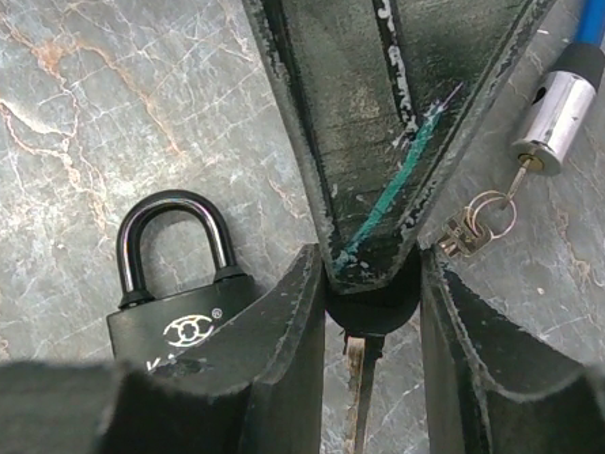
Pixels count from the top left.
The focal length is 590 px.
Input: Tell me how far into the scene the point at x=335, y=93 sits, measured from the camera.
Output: roughly 4.6 inches
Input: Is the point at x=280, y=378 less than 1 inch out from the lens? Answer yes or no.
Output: no
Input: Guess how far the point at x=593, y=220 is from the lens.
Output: roughly 9.7 inches
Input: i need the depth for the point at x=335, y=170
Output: roughly 4.8 inches
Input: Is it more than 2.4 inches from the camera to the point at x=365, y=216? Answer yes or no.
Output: yes
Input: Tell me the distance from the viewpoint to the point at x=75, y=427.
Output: roughly 1.4 inches
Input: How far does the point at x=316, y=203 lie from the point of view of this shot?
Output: roughly 4.8 inches
